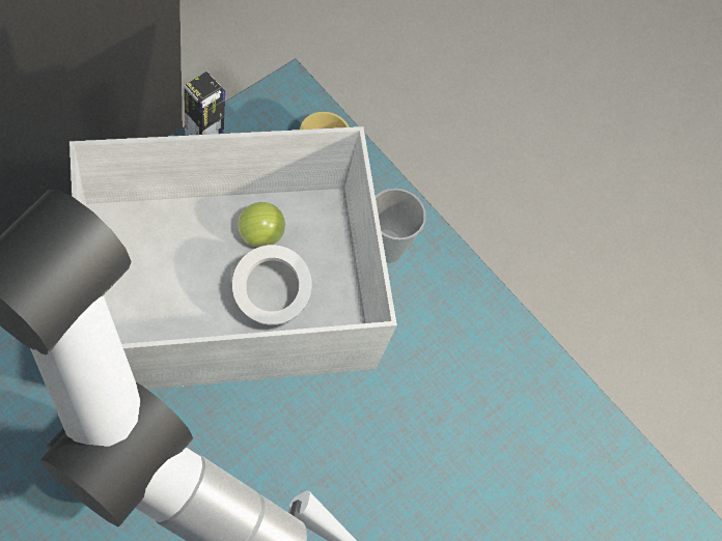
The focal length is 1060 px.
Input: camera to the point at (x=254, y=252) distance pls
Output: It's roughly 4.8 ft from the lens.
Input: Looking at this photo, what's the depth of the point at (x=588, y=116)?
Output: 8.7 ft or so.
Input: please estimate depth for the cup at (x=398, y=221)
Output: Depth: 5.2 ft.
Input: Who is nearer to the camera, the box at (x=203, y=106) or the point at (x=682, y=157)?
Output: It looks like the box at (x=203, y=106) is nearer.
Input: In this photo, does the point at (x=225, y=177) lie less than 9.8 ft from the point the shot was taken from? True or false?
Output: True.
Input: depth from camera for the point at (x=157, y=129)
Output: About 7.6 ft.
